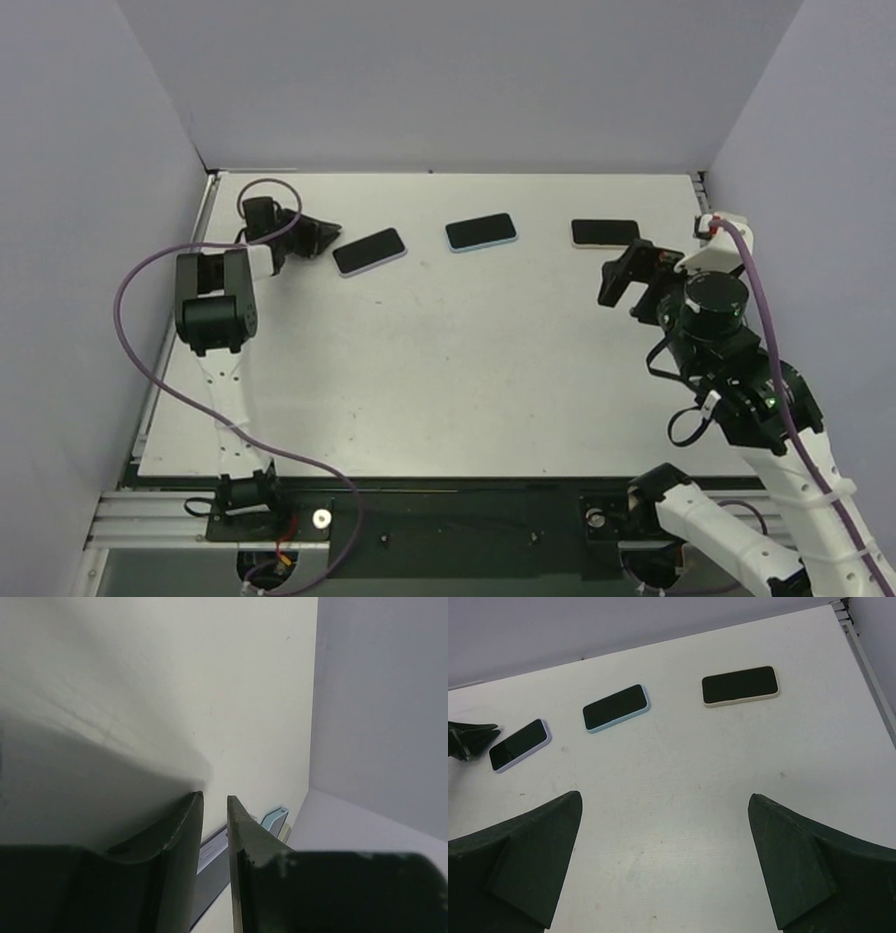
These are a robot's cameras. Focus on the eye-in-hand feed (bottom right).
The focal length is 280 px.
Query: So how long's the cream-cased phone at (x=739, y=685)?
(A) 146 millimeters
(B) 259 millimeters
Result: (A)
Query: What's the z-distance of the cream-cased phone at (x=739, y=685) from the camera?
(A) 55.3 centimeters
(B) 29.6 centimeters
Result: (A)
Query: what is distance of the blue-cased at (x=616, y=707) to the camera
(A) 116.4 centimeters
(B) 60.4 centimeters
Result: (B)
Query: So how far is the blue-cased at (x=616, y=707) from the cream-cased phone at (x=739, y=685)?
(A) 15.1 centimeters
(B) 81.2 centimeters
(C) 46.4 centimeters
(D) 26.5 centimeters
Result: (D)
